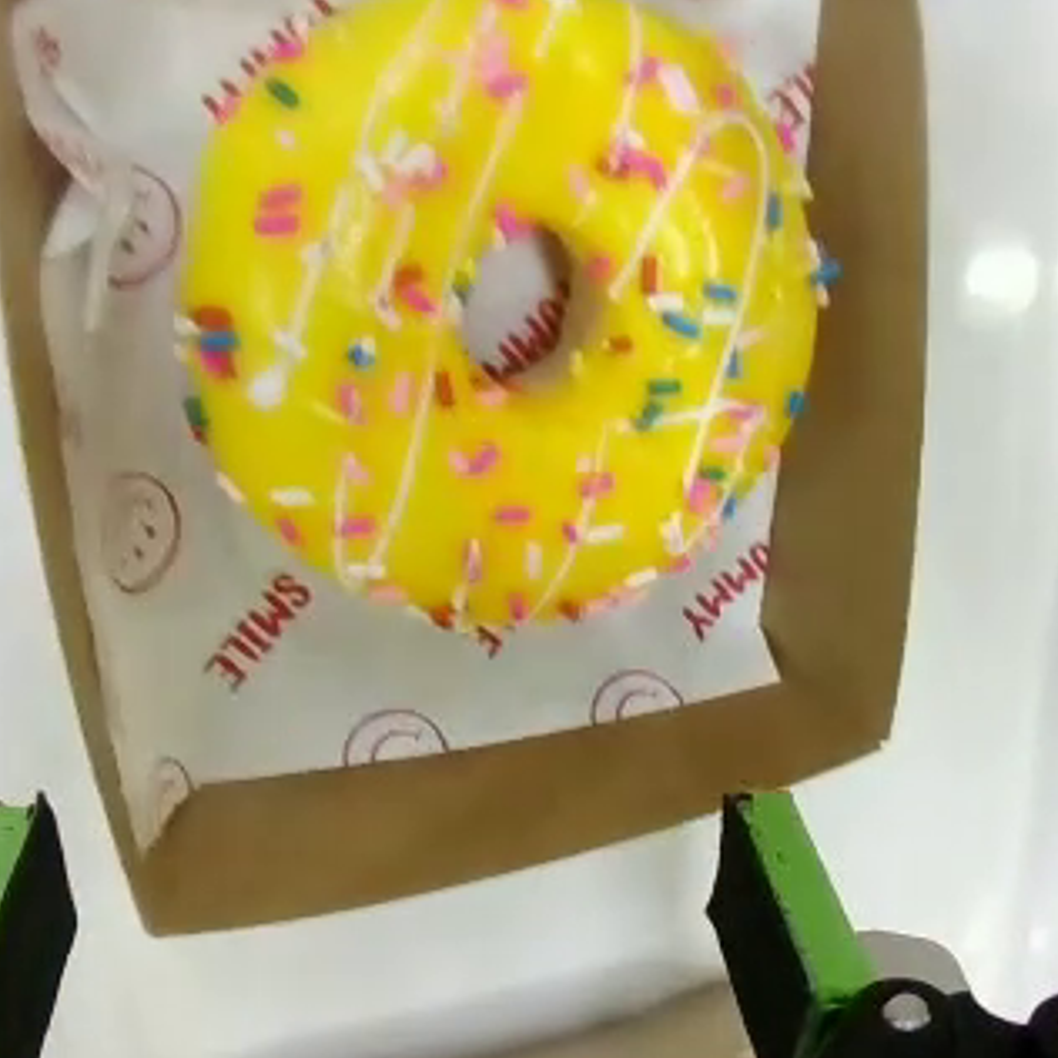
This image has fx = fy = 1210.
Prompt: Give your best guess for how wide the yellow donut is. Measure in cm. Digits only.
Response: 8.8

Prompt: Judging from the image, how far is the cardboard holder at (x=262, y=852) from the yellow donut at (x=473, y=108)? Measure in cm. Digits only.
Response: 11.5

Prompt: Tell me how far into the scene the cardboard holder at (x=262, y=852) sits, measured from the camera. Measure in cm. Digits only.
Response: 17.9

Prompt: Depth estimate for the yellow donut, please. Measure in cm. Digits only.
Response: 14.6

